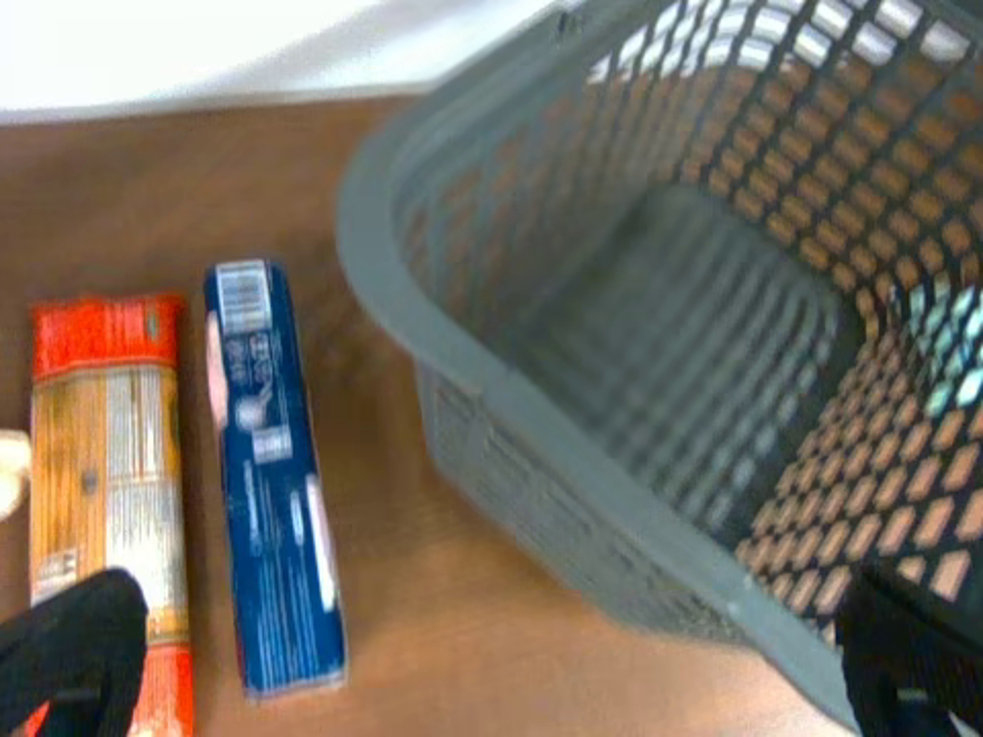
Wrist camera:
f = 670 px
Input: Which way should a virtual pan shift the view, left or right, so that the red-orange pasta pack drifts toward the edge? Return JSON.
Output: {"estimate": "right"}
Input: Sorting detections by x descending, would the red-orange pasta pack come before or after an object sitting exactly at the image centre? Return JSON.
Output: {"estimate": "after"}
